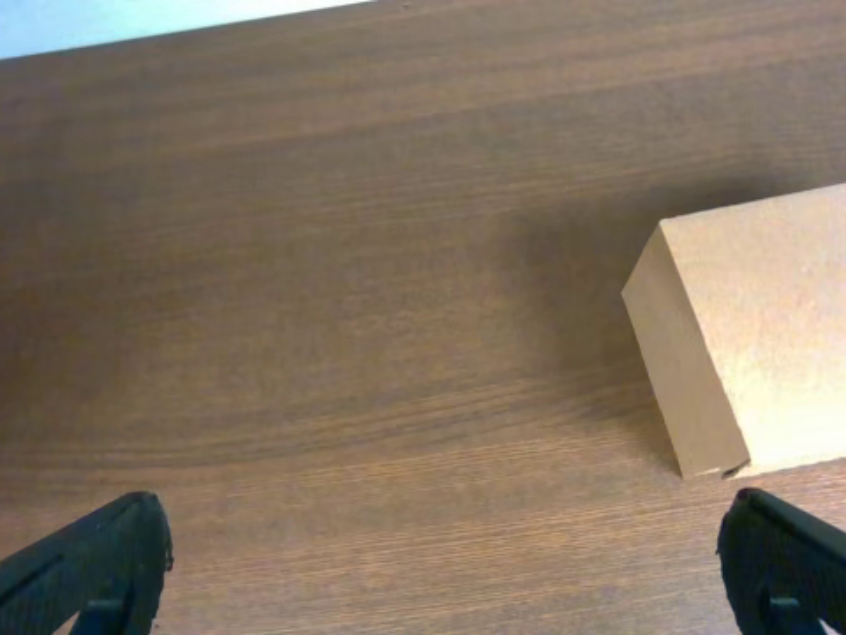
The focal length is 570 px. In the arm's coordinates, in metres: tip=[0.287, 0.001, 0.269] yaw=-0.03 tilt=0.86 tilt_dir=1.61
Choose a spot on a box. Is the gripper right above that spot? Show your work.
Box: pixel (823, 298)
Going straight down, the gripper lands at: (483, 552)
Error right in the picture ≈ 0.176 m
Error up in the picture ≈ 0.119 m
Picture right, in the arm's axes = (cos(yaw), sin(yaw)) = (cos(-0.03), sin(-0.03)) = (1.000, -0.030)
Picture up, in the arm's axes = (-sin(yaw), cos(yaw)) = (0.030, 1.000)
Move = error right * picture right + error up * picture up = 0.176 * (1.000, -0.030) + 0.119 * (0.030, 1.000) = (0.180, 0.114) m
Goal = tip + move = (0.287, 0.001) + (0.180, 0.114) = (0.467, 0.115) m
Distance to move = sqrt(0.180^2 + 0.114^2) = 0.213 m
Lined up (within 0.02 m)? 0.213 >= 0.02, so no
